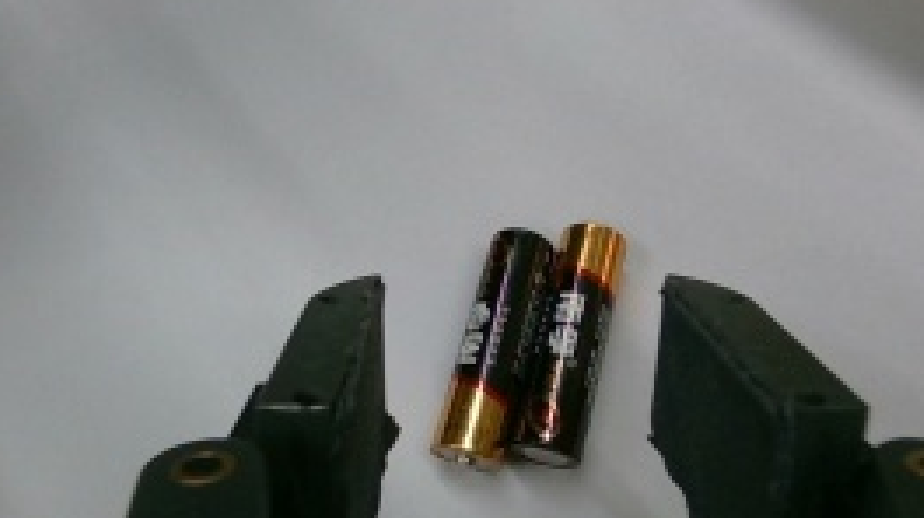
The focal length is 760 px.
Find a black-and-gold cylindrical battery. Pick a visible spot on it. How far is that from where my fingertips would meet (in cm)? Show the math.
Where the fingertips would meet: at (517, 334), depth ≈ 11.2 cm
Black-and-gold cylindrical battery: at (488, 386), depth ≈ 14.4 cm
Ahead = object depth - fingertip depth = 14.4 - 11.2 = 3.2 cm
Right of the fingertips ≈ -0.3 cm
Down from the fingertips ≈ 1.2 cm
Total distance = √(ahead² + right² + down²) = √(3.2² + (-0.3)² + 1.2²) = 3.4 cm
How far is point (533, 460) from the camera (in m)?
0.15
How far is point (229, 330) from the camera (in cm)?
17.2
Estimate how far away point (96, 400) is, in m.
0.17
